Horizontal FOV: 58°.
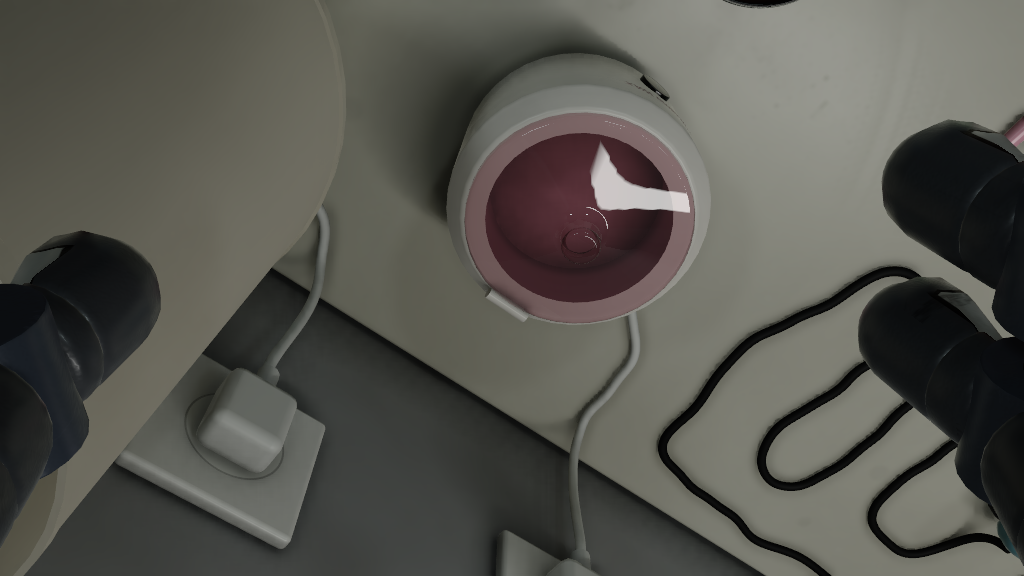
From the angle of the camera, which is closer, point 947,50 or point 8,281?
point 8,281

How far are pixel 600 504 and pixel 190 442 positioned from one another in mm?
295

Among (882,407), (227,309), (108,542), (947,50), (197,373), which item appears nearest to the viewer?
(227,309)

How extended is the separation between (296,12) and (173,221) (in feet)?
0.391

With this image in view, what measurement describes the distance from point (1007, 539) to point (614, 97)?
414 mm

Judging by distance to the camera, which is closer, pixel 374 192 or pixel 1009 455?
pixel 1009 455

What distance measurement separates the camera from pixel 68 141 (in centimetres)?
19.9

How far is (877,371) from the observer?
5.06 inches

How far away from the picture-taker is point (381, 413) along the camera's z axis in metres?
0.532

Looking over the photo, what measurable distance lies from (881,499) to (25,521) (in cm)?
54.9

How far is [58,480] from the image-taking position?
196 millimetres

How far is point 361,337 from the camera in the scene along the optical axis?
0.574m

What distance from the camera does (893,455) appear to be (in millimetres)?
622

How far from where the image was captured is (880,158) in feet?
1.693

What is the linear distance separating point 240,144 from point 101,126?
6.0 cm

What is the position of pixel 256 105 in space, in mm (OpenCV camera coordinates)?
(-78, -56, 280)

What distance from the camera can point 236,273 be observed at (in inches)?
10.98

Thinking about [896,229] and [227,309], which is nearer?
[227,309]

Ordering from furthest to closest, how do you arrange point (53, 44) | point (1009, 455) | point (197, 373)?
1. point (197, 373)
2. point (53, 44)
3. point (1009, 455)

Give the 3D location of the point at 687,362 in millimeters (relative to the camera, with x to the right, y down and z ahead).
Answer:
(112, 48, 588)

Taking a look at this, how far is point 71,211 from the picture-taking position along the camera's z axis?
0.194 meters

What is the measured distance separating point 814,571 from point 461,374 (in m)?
0.304

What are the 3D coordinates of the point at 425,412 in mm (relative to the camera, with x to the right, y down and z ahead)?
(-53, 76, 560)
